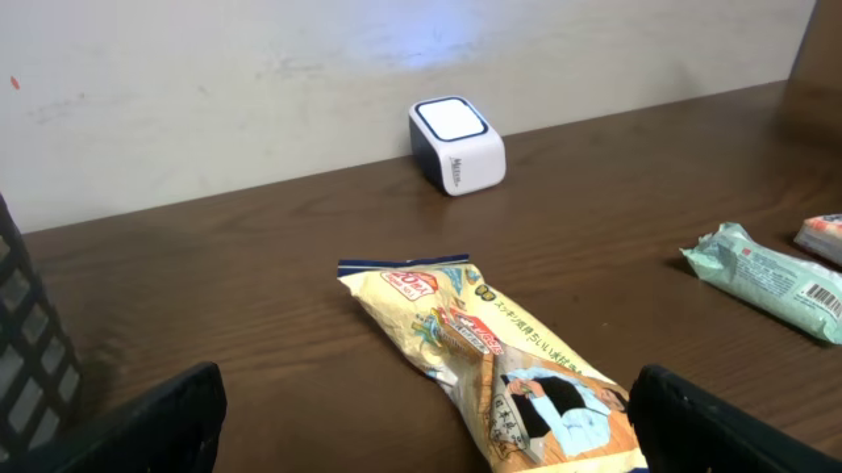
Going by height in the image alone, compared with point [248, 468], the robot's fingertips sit higher.
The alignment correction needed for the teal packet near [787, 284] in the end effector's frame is 26.0 cm to the right and 9.1 cm down.
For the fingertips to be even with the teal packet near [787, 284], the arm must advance 18.7 cm.
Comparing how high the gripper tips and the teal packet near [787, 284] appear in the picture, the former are lower.
